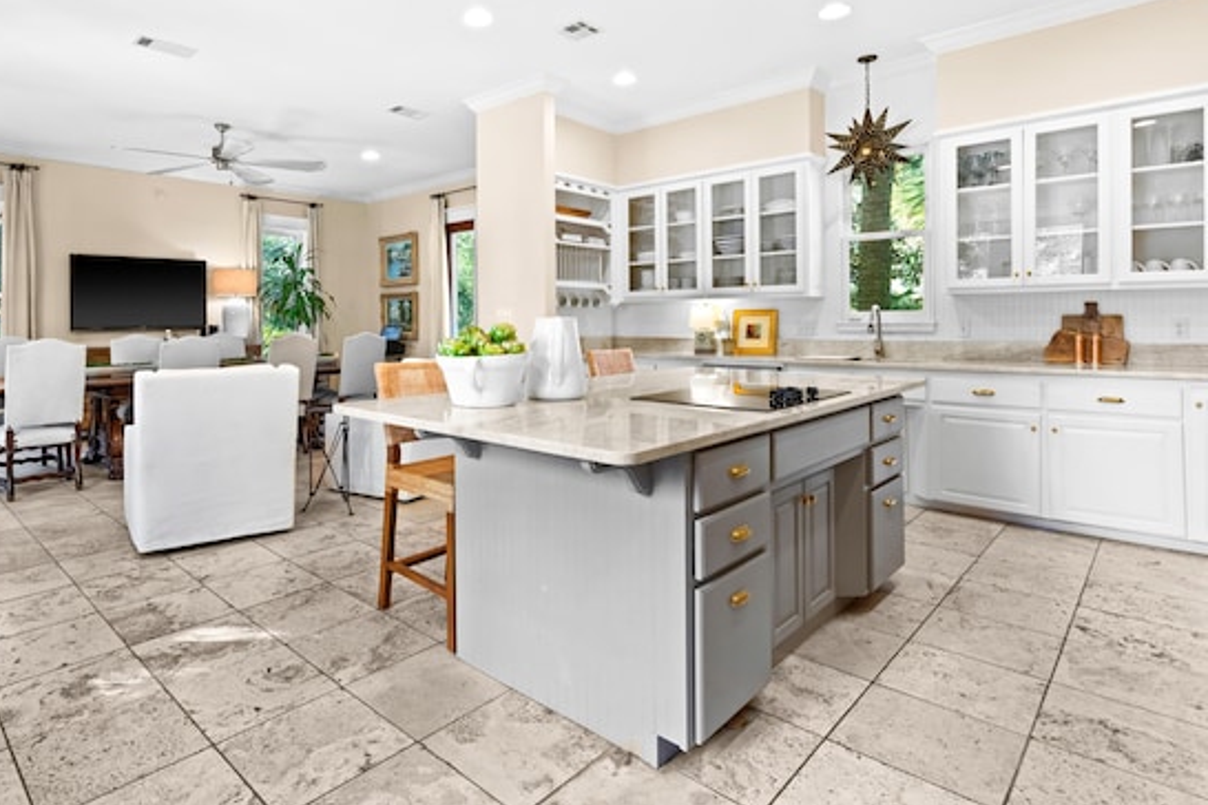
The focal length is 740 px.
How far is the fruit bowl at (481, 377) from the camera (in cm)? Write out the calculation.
Edge pixels: (436, 363), (527, 361)
Actual size ≈ 26.6 cm
Apparent size = √((527 − 436)² + (363 − 361)²) = 91 px
Depth = focal length × actual size / apparent size = 740 × 26.6 / 91 = 216.3 cm
